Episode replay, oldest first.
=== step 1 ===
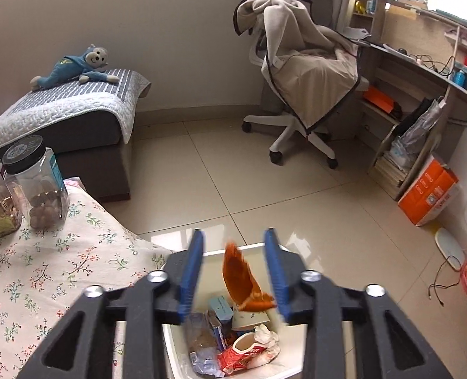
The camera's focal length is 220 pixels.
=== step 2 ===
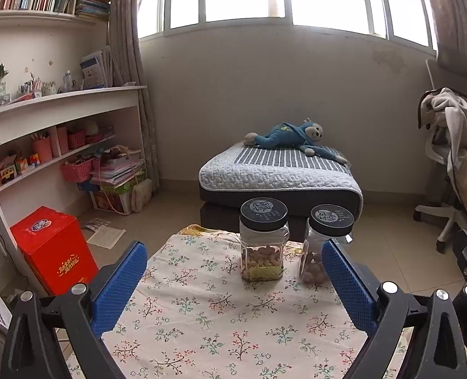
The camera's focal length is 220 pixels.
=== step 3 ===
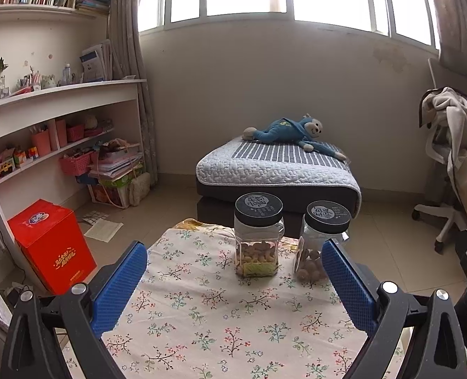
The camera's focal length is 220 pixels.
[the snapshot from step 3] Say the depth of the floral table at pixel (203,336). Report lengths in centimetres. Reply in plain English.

Somewhere near 31.7 cm.

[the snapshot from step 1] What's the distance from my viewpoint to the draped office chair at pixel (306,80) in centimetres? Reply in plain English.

It's about 69.3 cm away.

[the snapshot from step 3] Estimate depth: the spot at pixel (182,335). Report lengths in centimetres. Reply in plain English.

Roughly 31.6 cm.

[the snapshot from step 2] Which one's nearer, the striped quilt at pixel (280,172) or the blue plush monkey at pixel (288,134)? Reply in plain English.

The closer one is the striped quilt.

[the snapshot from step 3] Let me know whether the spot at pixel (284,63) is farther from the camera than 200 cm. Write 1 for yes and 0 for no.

0

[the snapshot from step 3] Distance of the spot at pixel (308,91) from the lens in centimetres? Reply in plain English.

Roughly 105.7 cm.

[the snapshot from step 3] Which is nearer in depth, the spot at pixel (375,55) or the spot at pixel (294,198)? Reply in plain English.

The closer one is the spot at pixel (294,198).

